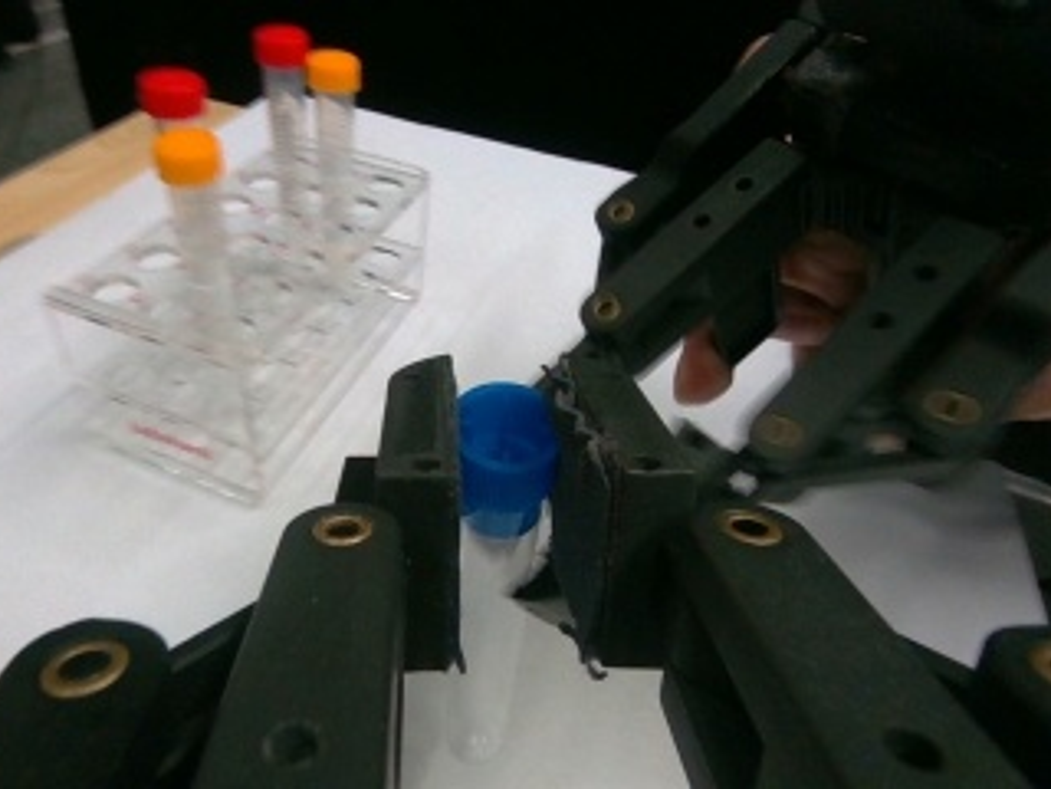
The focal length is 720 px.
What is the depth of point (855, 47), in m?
0.132
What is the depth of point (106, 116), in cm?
140.2
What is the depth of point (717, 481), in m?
0.110
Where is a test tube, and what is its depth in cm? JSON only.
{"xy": [172, 90], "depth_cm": 24.1}
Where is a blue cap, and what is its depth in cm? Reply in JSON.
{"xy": [500, 409], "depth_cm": 10.0}
